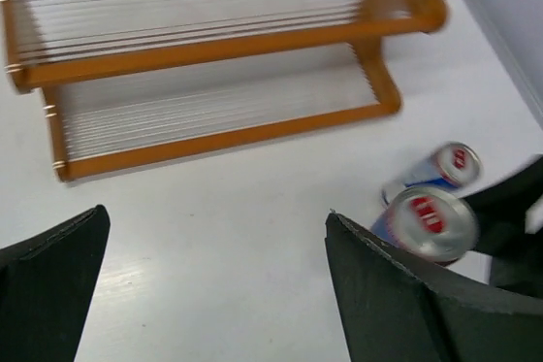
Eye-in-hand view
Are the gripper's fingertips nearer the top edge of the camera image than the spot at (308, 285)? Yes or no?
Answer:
yes
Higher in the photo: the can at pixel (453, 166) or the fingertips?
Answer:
the can at pixel (453, 166)
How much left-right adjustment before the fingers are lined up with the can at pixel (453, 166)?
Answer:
right: 25 cm
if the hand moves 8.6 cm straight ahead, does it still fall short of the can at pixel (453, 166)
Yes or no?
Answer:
yes
